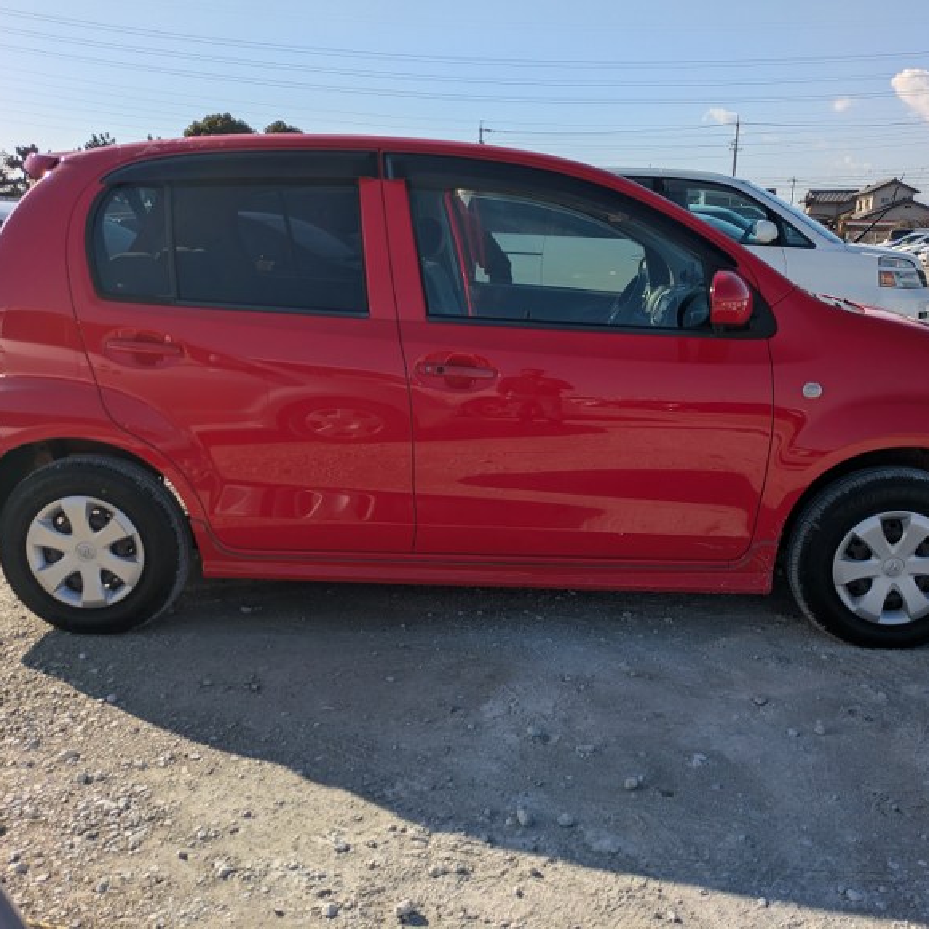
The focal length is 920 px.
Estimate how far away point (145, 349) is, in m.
2.631
